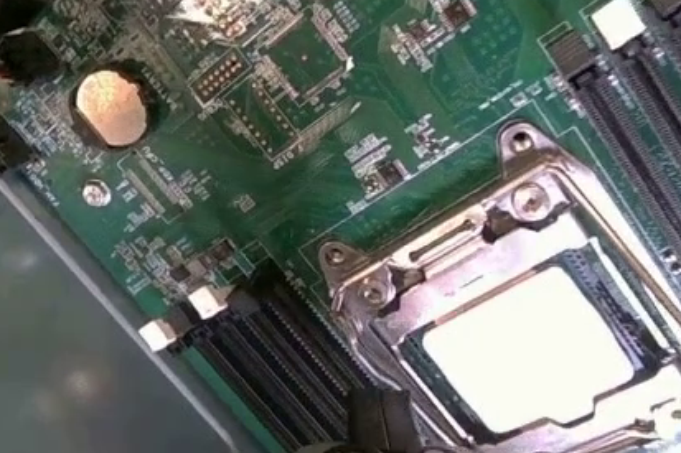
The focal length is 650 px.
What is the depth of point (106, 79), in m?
0.162
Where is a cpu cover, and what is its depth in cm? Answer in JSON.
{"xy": [449, 256], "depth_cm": 16.1}
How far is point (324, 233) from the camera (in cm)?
17.2
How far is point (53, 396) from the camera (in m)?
0.163
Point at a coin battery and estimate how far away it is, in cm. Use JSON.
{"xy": [112, 109], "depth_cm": 16.5}
